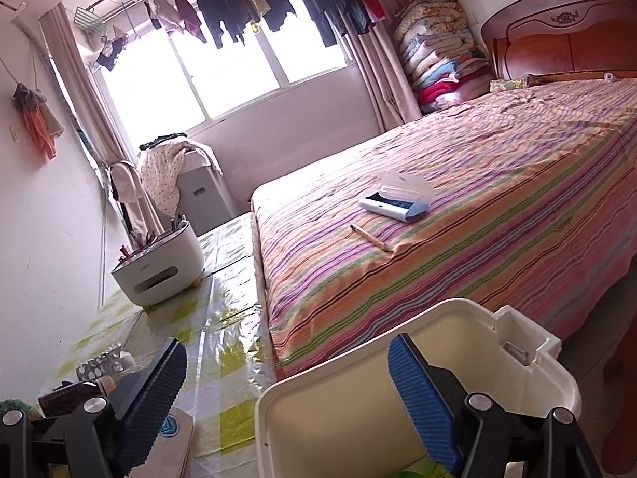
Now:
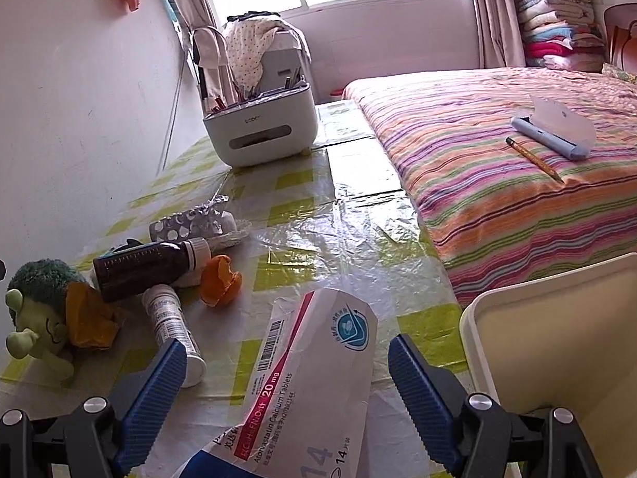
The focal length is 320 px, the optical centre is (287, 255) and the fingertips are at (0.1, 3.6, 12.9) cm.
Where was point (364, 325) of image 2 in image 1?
[175, 422]
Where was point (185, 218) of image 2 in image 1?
[96, 362]
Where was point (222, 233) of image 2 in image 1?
[123, 370]
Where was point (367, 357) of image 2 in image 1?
[178, 440]
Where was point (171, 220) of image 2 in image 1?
[88, 364]
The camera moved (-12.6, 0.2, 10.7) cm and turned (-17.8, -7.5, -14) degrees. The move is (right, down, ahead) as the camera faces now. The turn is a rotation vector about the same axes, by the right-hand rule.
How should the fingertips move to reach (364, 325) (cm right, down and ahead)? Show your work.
In image 1: (175, 422)
Lens distortion: too large to triangulate
Depth ≈ 16.7 cm
Right of the camera ≈ 4.2 cm
Down from the camera ≈ 3.8 cm
From the fingertips = (right, down, depth) - fingertips = (4.2, 3.8, 16.7) - (0.1, 3.6, 12.9) = (4.1, 0.2, 3.8) cm
Between the fingers? no
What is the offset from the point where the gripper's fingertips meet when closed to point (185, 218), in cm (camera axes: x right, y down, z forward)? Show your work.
In image 1: (96, 362)
Lens distortion: too large to triangulate
Depth ≈ 32.4 cm
Right of the camera ≈ -10.8 cm
Down from the camera ≈ -3.9 cm
From the fingertips = (right, down, depth) - fingertips = (-10.8, -3.9, 32.4) - (0.1, 3.6, 12.9) = (-10.9, -7.5, 19.5) cm
Between the fingers? no
